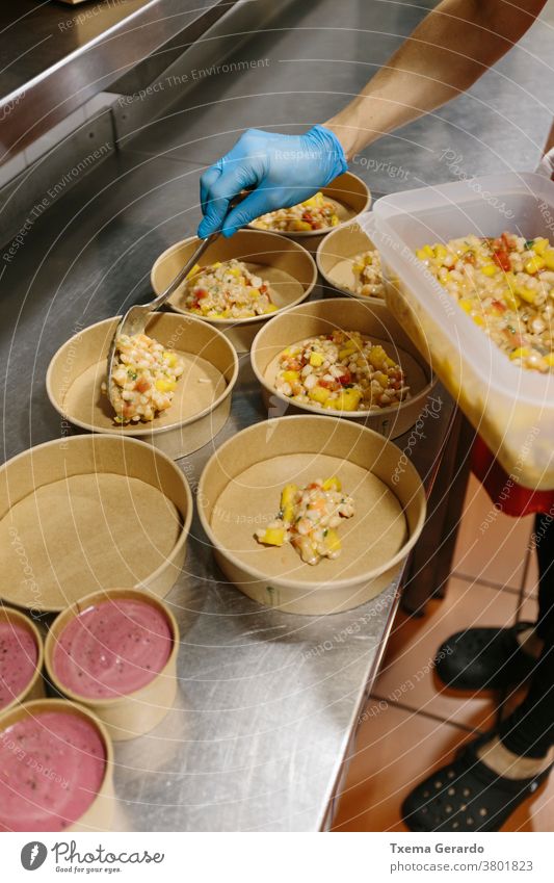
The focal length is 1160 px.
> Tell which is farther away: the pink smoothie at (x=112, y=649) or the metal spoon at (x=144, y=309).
The metal spoon.
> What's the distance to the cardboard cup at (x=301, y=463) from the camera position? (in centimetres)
87.3 cm.
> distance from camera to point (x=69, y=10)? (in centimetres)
87.1 cm.
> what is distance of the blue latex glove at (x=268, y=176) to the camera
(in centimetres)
91.8 cm.
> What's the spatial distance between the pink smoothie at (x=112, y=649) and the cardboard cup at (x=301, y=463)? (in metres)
0.224 m.
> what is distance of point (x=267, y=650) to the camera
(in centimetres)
76.5 cm.
